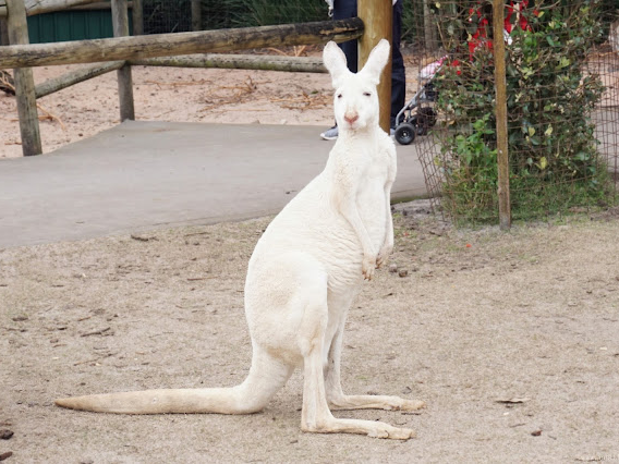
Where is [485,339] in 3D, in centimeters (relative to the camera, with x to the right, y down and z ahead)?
(74, 45, 410)

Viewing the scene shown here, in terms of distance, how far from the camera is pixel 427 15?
5809mm

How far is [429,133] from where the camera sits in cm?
618

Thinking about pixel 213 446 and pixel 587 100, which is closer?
pixel 213 446

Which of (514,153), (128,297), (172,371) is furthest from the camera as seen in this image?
(514,153)

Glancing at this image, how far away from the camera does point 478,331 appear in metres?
4.19

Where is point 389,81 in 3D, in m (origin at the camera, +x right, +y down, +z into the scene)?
(0.46, -0.88, 5.69)

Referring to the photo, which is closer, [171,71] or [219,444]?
[219,444]

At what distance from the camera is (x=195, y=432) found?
10.6ft

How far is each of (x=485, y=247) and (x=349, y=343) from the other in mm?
1456

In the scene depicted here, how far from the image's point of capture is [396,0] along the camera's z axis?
6820 mm

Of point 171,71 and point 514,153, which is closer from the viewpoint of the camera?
point 514,153

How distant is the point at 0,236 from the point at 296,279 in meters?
2.62

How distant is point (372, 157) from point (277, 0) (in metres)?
9.70

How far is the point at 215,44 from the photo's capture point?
5555 millimetres

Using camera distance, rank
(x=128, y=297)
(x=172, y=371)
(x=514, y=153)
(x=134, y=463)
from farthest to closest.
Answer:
(x=514, y=153) → (x=128, y=297) → (x=172, y=371) → (x=134, y=463)

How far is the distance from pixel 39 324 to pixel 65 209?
1487mm

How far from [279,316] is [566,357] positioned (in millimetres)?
1331

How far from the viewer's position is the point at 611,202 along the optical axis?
18.8 ft

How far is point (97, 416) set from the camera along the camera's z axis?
3361 millimetres

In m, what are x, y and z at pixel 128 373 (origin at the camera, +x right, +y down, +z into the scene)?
(-0.71, 0.55, 3.85)

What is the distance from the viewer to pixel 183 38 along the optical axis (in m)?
5.53

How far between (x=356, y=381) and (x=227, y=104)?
7.06 meters
